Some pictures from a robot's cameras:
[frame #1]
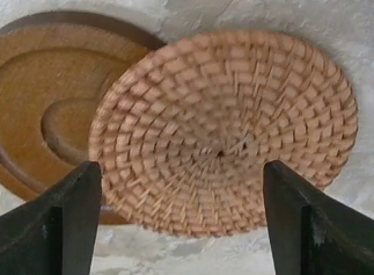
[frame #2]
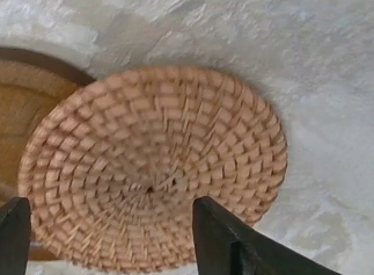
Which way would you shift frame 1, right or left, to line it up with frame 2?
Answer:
left
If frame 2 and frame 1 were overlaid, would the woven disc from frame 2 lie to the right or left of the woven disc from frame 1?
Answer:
left
